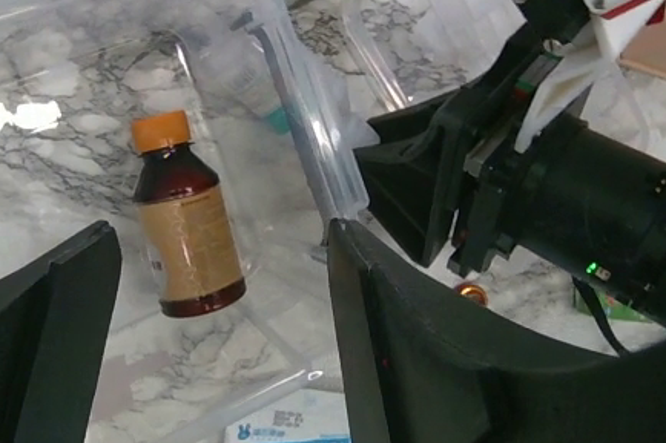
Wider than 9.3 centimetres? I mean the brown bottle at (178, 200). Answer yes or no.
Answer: no
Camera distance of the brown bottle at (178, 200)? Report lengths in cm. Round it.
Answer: Somewhere near 28 centimetres.
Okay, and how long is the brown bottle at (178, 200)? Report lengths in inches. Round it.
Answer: I'd put the brown bottle at (178, 200) at 4 inches.
